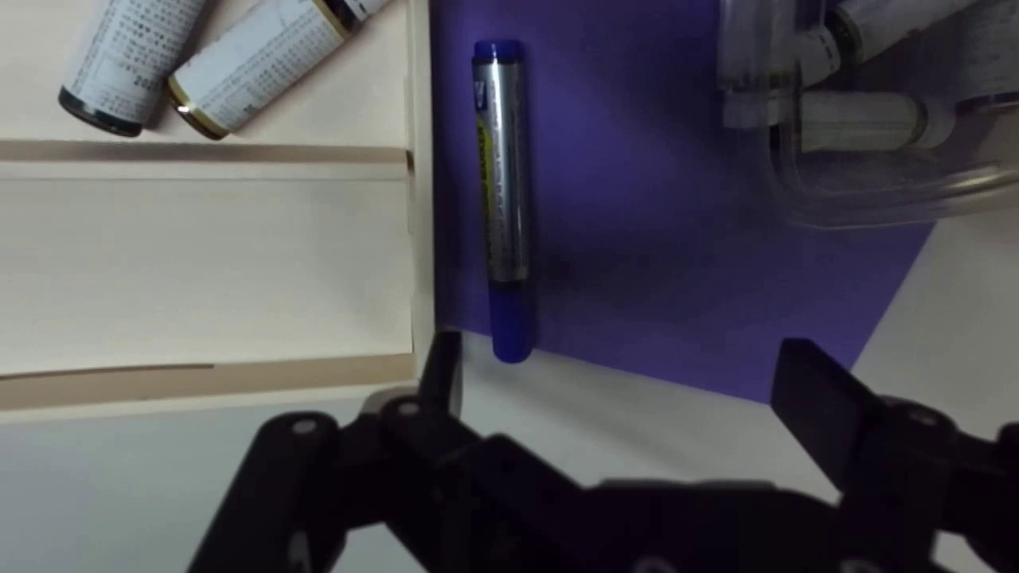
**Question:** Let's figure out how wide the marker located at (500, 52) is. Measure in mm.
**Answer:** 17

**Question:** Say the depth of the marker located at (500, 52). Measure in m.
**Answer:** 0.207

